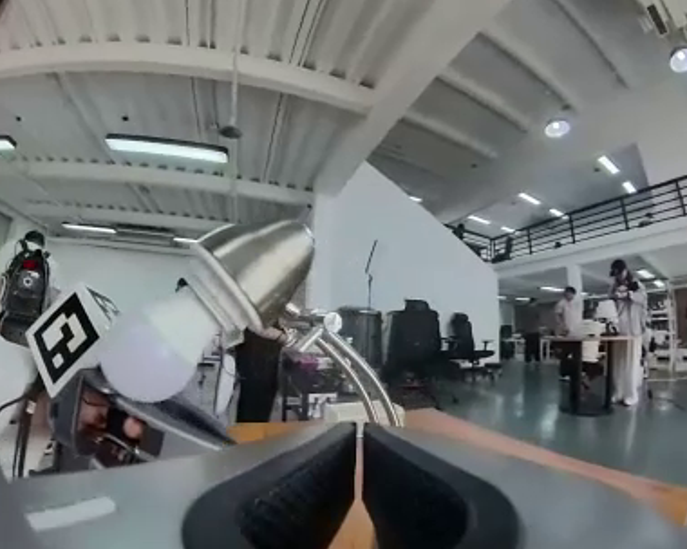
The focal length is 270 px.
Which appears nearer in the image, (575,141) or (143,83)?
(143,83)

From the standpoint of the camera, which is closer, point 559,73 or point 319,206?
point 319,206

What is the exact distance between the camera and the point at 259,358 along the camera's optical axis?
1902 mm

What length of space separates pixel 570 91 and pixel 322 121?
20.055 ft

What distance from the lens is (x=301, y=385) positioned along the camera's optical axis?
1.62 meters

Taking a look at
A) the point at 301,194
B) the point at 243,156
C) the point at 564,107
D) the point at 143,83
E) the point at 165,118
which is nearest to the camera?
the point at 143,83

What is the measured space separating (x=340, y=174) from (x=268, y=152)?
34.46 inches

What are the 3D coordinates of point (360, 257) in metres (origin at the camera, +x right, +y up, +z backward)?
(0.237, 0.242, -3.814)

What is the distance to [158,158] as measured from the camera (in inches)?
117.78

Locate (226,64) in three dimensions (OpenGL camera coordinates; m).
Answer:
(-0.847, 1.502, -1.636)

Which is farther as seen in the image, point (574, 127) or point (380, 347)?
point (574, 127)

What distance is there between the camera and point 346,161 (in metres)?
2.64

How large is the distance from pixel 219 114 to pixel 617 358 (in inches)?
181.51

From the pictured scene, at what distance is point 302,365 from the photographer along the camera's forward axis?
1.74 meters

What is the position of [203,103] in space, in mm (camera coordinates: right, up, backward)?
(-1288, 1559, -2171)

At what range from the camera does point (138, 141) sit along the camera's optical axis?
2.16 meters

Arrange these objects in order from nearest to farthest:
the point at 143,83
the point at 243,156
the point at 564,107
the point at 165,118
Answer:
the point at 143,83, the point at 165,118, the point at 243,156, the point at 564,107

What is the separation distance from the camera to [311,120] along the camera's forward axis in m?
2.42

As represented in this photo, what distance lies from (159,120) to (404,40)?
7.813ft

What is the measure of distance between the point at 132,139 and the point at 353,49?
2.13m

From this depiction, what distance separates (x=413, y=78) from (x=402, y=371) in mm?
2993

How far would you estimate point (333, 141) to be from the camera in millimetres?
2722

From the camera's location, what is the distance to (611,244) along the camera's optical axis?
164.11 inches
